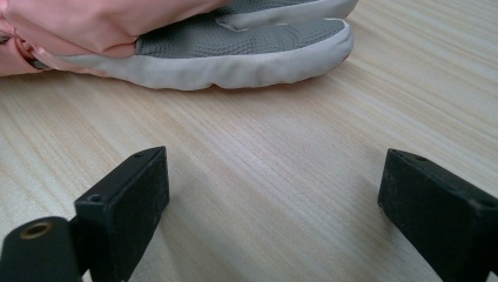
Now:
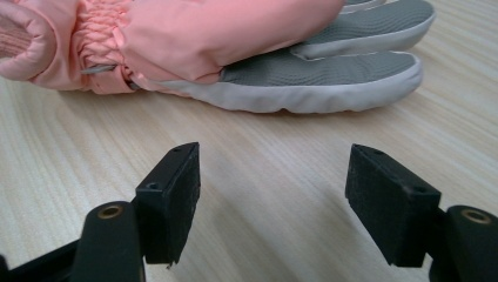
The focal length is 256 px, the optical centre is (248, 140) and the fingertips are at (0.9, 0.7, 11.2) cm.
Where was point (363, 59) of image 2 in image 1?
[292, 25]
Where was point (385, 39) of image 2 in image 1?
[316, 6]
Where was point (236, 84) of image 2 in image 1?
[156, 57]
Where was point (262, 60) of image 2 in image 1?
[184, 30]
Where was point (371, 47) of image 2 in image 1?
[303, 16]
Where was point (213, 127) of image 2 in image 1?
[139, 109]
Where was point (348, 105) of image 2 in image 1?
[279, 75]
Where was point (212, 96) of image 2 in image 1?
[131, 73]
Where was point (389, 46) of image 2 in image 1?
[321, 14]
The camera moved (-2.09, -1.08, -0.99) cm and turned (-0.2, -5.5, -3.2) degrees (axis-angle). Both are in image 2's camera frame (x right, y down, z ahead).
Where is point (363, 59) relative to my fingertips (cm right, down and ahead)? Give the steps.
Same point in image 1: (292, 25)
Lens distortion: small
Without the rotation = (292, 25) rotated by (0.2, 5.5, 3.2) degrees = (324, 25)
Shift in x = 324 - 363 = -39 px
Pixels from centre = 324 - 248 = 76 px
Depth = (focal length · move right - pixels from centre · move ahead) / shift = (256 · (-2.09) - 76 · (-0.99)) / (-39) = (-535.04 - (-75.24)) / (-39) = -459.8 / (-39) = 11.8 cm
Right of the camera = (x - centre x) · depth / focal length = (363 - 248) · 11.8 / 256 = 5.3 cm
Down from the camera = (y - centre y) · depth / focal length = (59 - 140) · 11.8 / 256 = -3.7 cm
From the fingertips = (right, down, depth) - fingertips = (5.3, -3.7, 11.8) - (0.9, 0.7, 11.2) = (4.4, -4.4, 0.6) cm
If I closed now, would that point be between the fingertips? no
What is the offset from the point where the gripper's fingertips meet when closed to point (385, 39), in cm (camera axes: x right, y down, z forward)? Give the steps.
Same point in image 1: (316, 6)
Lens distortion: small
Without the rotation = (316, 6) rotated by (0.2, 5.5, 3.2) degrees = (351, 5)
Shift in x = 351 - 385 = -34 px
Pixels from centre = 351 - 248 = 103 px
Depth = (focal length · move right - pixels from centre · move ahead) / shift = (256 · (-2.09) - 103 · (-0.99)) / (-34) = (-535.04 - (-101.97)) / (-34) = -433.07 / (-34) = 12.7 cm
Right of the camera = (x - centre x) · depth / focal length = (385 - 248) · 12.7 / 256 = 6.8 cm
Down from the camera = (y - centre y) · depth / focal length = (39 - 140) · 12.7 / 256 = -5.0 cm
From the fingertips = (right, down, depth) - fingertips = (6.8, -5.0, 12.7) - (0.9, 0.7, 11.2) = (5.9, -5.7, 1.5) cm
If I closed now, would that point be between the fingertips? no
